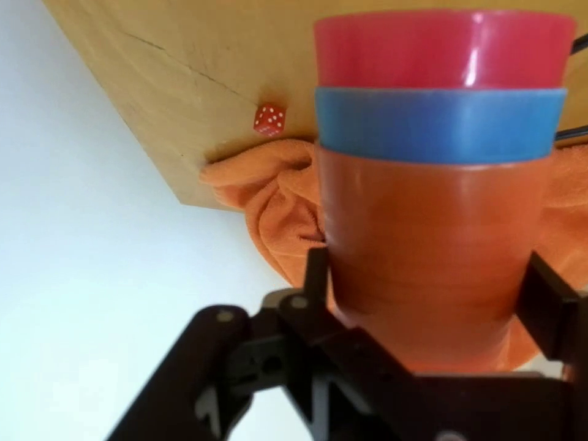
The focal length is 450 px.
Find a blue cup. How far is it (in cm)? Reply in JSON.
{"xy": [427, 126], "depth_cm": 10.3}
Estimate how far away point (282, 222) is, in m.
0.39
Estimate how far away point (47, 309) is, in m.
0.55
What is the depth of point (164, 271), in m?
0.58
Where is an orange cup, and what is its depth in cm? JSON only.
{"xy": [430, 224], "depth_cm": 11.5}
